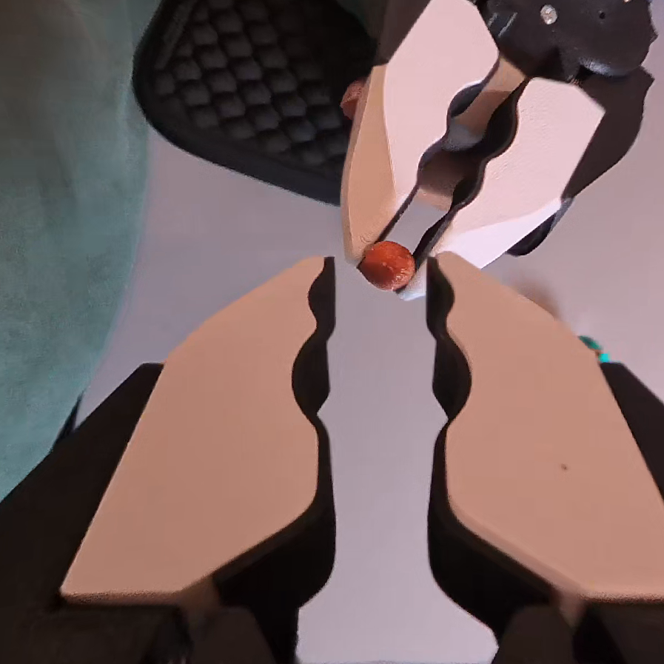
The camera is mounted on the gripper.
From the camera, how far is the point at (392, 343)? Reply in plain English.
Answer: 33.1cm.
Quick check: how far is the point at (60, 395) from the point at (506, 570)? Reply in plain English.
Answer: Around 30.5cm.
I want to know how far the point at (138, 136) is from the point at (132, 492). Reply in plain English.
Answer: Roughly 31.2cm.
Please report the distance between the lens and the point at (138, 136). Reply in plain English.
Answer: Around 34.7cm.
Distance of the point at (539, 80) from the lens? Reply in plain English.
Answer: About 17.5cm from the camera.
Where along the depth axis is the point at (490, 33), counting from the camera? Reply in plain English.
Answer: I'd say 18.5cm.
